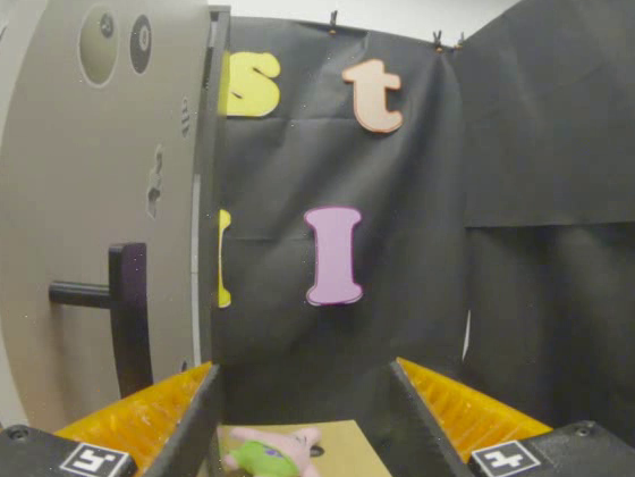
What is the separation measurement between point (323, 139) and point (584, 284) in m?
0.82

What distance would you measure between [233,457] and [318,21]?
4.885ft

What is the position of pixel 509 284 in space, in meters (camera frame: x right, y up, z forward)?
(0.532, -0.149, 0.902)

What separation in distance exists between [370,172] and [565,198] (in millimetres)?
549

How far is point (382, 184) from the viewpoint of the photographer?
102.5 cm

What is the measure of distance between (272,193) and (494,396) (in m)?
0.95

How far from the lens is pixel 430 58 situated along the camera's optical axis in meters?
1.05

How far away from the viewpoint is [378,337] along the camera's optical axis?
1035 mm

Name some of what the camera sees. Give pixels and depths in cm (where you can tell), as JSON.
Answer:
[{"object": "dark bar handle", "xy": [123, 316]}, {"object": "shoe cabinet door", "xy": [89, 185]}, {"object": "small plush toy", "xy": [276, 458], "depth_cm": 59.8}]

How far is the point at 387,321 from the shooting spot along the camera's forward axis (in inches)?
40.88

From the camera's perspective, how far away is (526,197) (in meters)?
0.83

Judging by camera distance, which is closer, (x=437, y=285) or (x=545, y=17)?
(x=545, y=17)

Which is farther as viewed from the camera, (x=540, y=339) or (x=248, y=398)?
(x=248, y=398)

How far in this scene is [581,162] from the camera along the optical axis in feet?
2.13

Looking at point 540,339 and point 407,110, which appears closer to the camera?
point 540,339

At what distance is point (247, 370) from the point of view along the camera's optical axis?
0.98 metres

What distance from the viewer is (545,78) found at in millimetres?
701

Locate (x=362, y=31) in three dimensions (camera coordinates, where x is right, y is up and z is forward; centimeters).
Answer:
(16.4, 79.0, 103.1)
